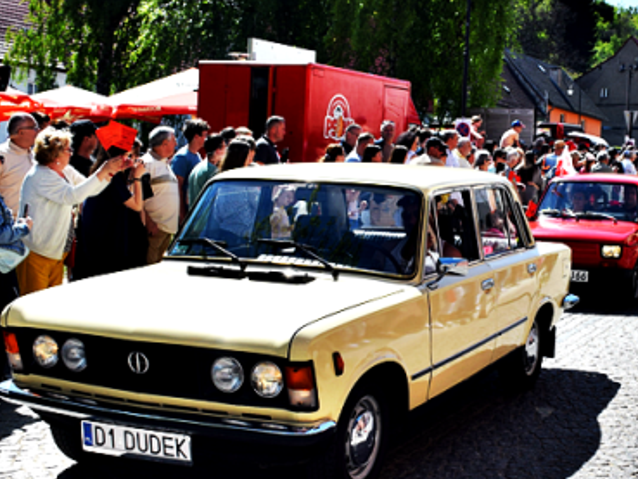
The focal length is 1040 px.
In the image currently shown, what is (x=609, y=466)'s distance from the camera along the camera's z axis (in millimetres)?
6004

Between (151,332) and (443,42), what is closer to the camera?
(151,332)

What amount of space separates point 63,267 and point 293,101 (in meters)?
9.57

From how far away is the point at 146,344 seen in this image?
5.01 metres

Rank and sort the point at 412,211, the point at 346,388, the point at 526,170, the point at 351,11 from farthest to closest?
the point at 351,11, the point at 526,170, the point at 412,211, the point at 346,388

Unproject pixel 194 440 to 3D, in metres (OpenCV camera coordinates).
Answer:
(-0.56, 0.91, 4.83)

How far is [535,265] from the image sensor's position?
25.0ft

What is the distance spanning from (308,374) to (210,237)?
183 centimetres

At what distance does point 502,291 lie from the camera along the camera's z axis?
6913mm

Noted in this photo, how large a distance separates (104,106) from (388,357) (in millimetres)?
18975

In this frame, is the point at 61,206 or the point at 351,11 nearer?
the point at 61,206

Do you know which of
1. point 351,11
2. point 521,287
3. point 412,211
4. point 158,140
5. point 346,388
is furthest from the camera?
point 351,11

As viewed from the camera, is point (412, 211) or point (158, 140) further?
point (158, 140)

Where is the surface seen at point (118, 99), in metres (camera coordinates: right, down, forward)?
(-4.34, -3.07, 23.58)

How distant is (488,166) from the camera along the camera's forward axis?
14783 mm

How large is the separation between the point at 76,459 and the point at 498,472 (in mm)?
2306

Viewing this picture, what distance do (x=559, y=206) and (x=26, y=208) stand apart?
311 inches

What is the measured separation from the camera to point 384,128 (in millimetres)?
16449

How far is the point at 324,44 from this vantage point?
30.9 meters

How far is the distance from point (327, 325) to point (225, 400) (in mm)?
571

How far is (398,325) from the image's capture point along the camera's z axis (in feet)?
17.7

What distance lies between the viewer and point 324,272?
18.9 ft

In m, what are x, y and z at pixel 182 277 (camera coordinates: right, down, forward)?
(-0.74, 0.21, 5.86)
